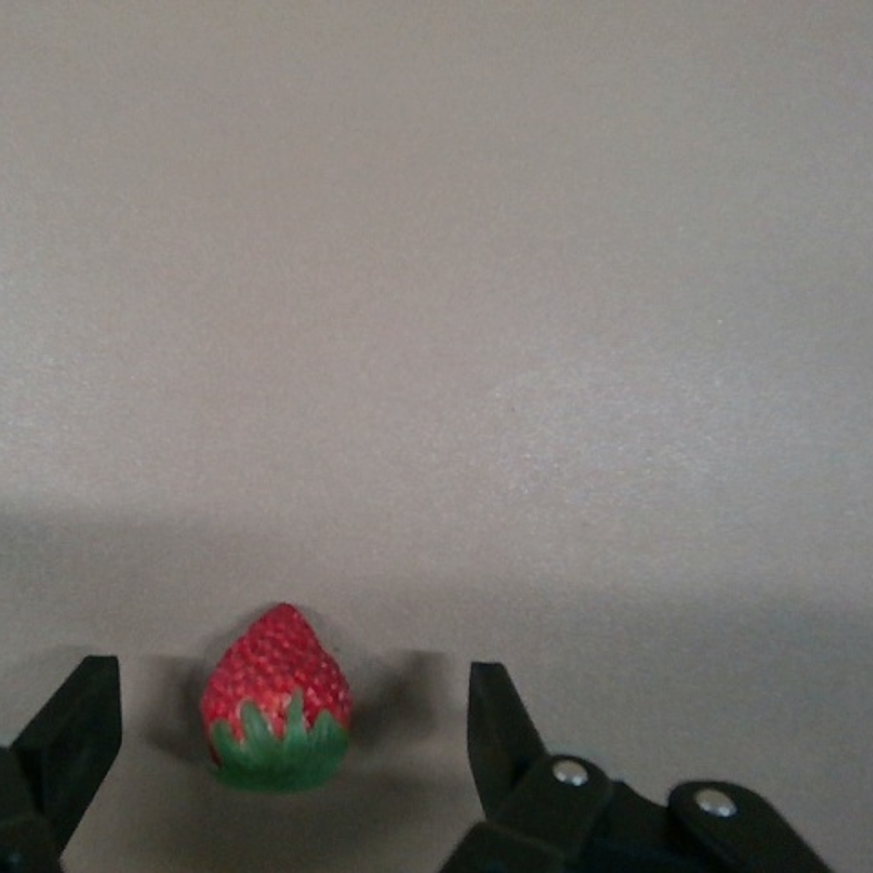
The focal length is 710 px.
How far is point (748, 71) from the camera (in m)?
0.186
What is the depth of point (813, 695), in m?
0.170
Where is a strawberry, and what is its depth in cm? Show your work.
Pixel: (273, 704)
Edge pixels: (256, 621), (295, 789)
Apparent size = √((295 - 256)² + (789 - 621)²) = 172 px
Physical size ≈ 3.5 cm
Depth = focal length · physical size / apparent size = 710 · 3.5 / 172 = 14.4 cm
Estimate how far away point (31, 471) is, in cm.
16.4
